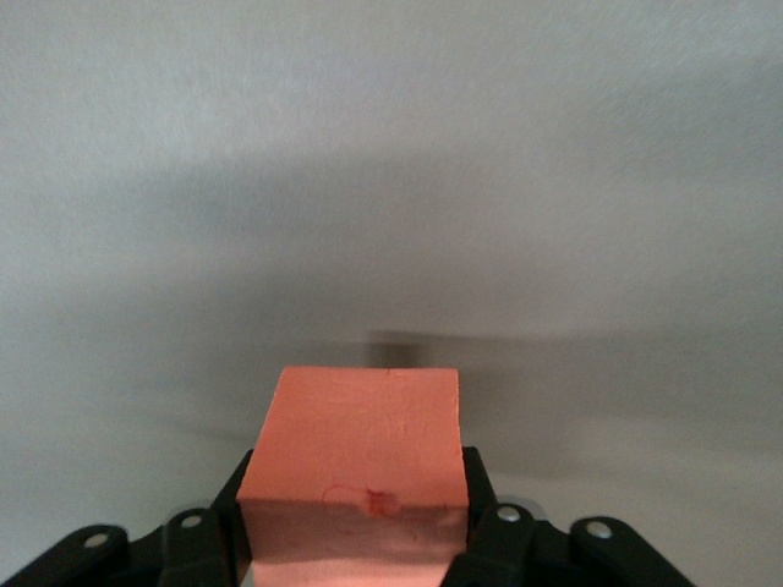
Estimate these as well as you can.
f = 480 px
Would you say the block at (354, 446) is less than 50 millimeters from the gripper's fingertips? Yes
